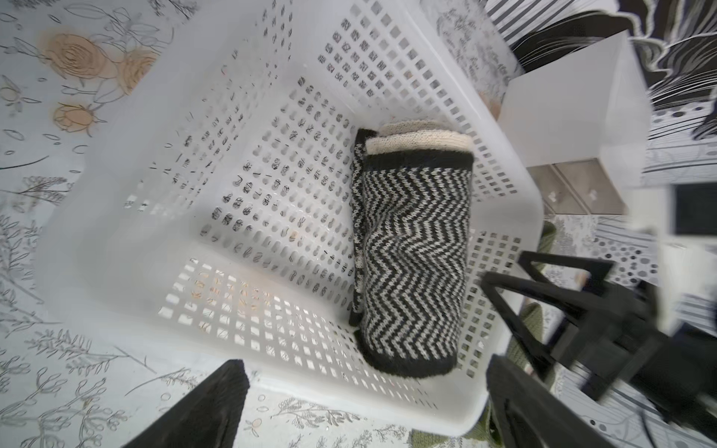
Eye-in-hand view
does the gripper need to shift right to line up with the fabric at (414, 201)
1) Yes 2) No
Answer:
1) Yes
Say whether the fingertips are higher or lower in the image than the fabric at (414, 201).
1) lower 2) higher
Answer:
1) lower
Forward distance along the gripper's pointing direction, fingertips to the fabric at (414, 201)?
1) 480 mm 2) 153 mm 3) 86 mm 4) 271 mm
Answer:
2) 153 mm
